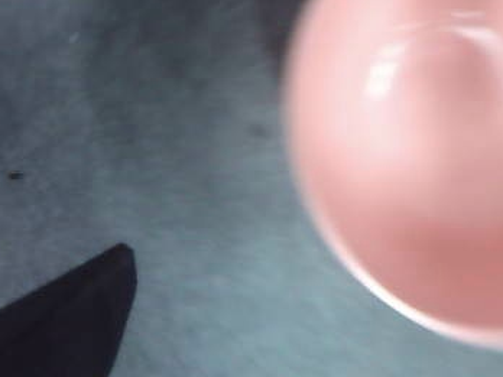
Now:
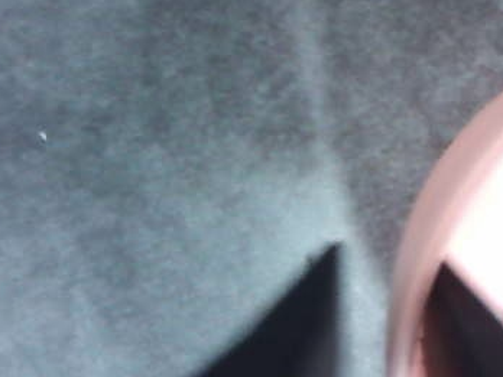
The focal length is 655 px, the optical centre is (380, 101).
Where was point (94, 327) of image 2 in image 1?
[105, 171]
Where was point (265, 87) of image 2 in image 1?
[219, 8]
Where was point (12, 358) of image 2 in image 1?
[47, 194]
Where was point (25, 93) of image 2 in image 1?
[63, 11]
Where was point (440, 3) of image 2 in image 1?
out of view
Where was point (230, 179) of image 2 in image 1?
[197, 70]
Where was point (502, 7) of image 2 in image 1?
out of view
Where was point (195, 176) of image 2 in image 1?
[174, 68]
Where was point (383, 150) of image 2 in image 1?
hidden
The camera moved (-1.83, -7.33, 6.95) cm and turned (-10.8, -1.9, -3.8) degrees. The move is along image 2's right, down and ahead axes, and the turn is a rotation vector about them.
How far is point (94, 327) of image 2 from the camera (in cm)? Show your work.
Same point in image 1: (105, 171)
Lens distortion: small
Without the rotation = (105, 171) rotated by (10.8, 1.9, 3.8) degrees = (130, 30)
Shift in y = 30 - 327 = -297 px
Pixels from centre = 30 - 101 = -71 px
Depth = (focal length * move down - pixels from centre * move ahead) / shift = (655 * (-7.33) - (-71) * 6.95) / (-297) = (-4801.15 - (-493.45)) / (-297) = -4307.7 / (-297) = 14.5 cm
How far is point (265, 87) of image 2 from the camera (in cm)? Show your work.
Same point in image 1: (219, 8)
Lens distortion: small
Without the rotation = (219, 8) rotated by (10.8, 1.9, 3.8) degrees = (246, -132)
Shift in y = -132 - 87 = -219 px
Pixels from centre = -132 - 101 = -233 px
Depth = (focal length * move down - pixels from centre * move ahead) / shift = (655 * (-7.33) - (-233) * 6.95) / (-219) = (-4801.15 - (-1619.35)) / (-219) = -3181.8 / (-219) = 14.5 cm
